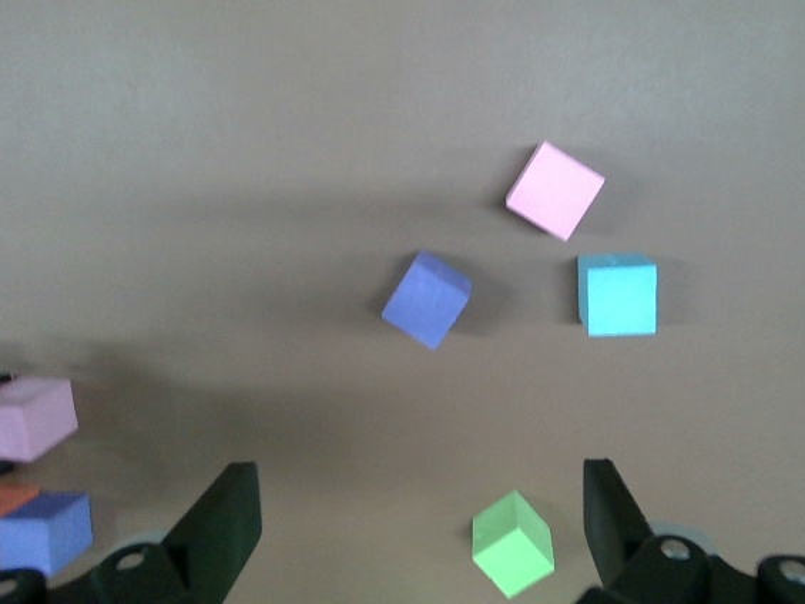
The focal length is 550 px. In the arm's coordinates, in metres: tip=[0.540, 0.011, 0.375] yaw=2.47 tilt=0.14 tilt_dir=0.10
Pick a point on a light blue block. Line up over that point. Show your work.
Light blue block: pixel (429, 301)
Where the gripper would land: (482, 243)
Error right in the picture: about -0.045 m
Error up in the picture: about -0.042 m
Picture right, in the arm's axes = (cos(yaw), sin(yaw)) = (cos(2.47), sin(2.47)) = (-0.783, 0.622)
Picture up, in the arm's axes = (-sin(yaw), cos(yaw)) = (-0.622, -0.783)
Move = error right * picture right + error up * picture up = -0.045 * (-0.783, 0.622) + (-0.042) * (-0.622, -0.783) = (0.061, 0.005) m
Target = tip + move = (0.540, 0.011) + (0.061, 0.005) = (0.601, 0.016) m
Distance to move = sqrt(0.061^2 + 0.005^2) = 0.061 m
Lined up before the move (within 0.02 m)? 0.061 >= 0.02, so no
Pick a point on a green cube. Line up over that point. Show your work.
Green cube: pixel (510, 539)
Where the gripper would land: (482, 243)
Error right in the picture: about 0.028 m
Error up in the picture: about -0.287 m
Picture right, in the arm's axes = (cos(yaw), sin(yaw)) = (cos(2.47), sin(2.47)) = (-0.783, 0.622)
Picture up, in the arm's axes = (-sin(yaw), cos(yaw)) = (-0.622, -0.783)
Move = error right * picture right + error up * picture up = 0.028 * (-0.783, 0.622) + (-0.287) * (-0.622, -0.783) = (0.157, 0.242) m
Target = tip + move = (0.540, 0.011) + (0.157, 0.242) = (0.697, 0.253) m
Distance to move = sqrt(0.157^2 + 0.242^2) = 0.288 m
Lined up before the move (within 0.02 m)? 0.288 >= 0.02, so no
